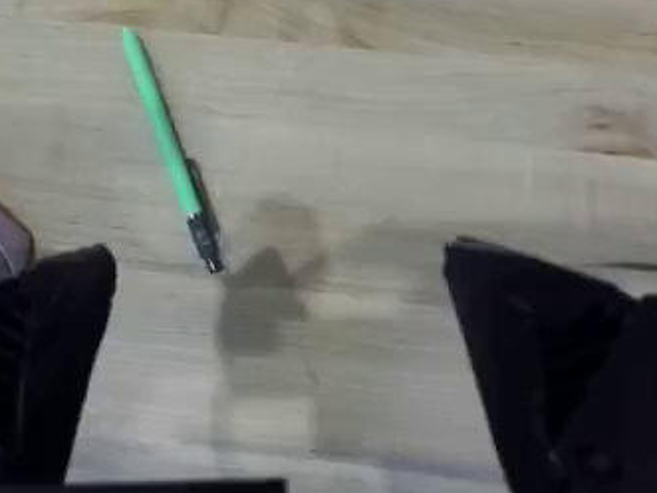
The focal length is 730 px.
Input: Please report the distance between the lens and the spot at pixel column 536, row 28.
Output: 0.403 m
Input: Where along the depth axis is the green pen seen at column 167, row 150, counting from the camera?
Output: 0.393 m
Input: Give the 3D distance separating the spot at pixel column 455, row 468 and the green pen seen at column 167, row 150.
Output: 0.229 m
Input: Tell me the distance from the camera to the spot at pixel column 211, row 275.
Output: 0.397 m
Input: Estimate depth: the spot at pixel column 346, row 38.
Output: 0.402 m
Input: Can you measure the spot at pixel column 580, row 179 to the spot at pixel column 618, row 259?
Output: 0.046 m
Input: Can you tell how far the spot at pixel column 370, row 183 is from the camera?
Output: 0.400 m
